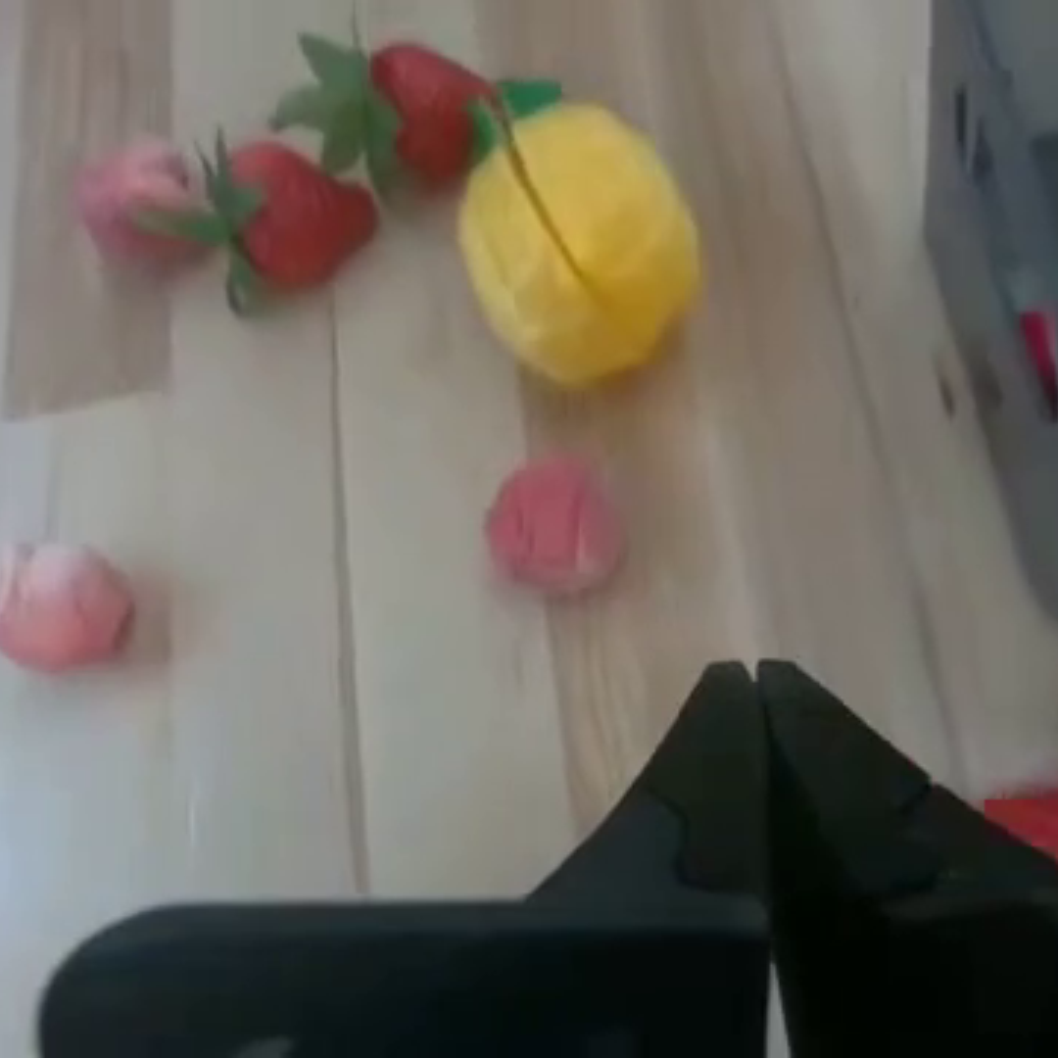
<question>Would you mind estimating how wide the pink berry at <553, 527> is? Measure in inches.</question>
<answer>approximately 1 inch</answer>
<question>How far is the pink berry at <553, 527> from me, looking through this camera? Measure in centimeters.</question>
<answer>approximately 19 centimeters</answer>
